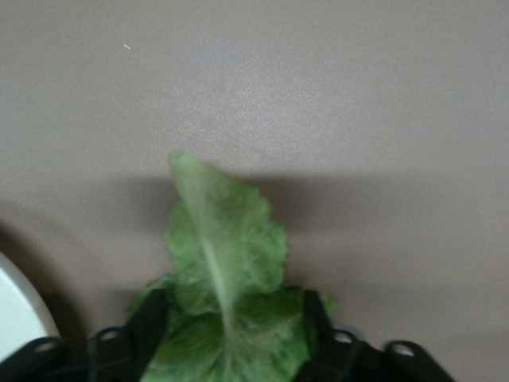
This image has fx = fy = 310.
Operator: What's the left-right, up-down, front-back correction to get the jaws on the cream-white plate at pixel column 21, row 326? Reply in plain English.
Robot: For the jaws to reach the cream-white plate, they need to travel 11.5 cm to the left, 1.2 cm down and 0.1 cm back.
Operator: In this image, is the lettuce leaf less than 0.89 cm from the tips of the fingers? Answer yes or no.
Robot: No.
